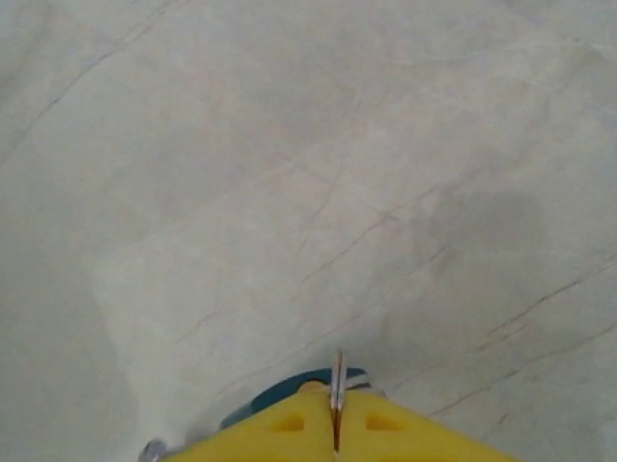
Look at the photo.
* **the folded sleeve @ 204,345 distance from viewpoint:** No folded sleeve visible.
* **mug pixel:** Can't see any mug.
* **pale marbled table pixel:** 483,69
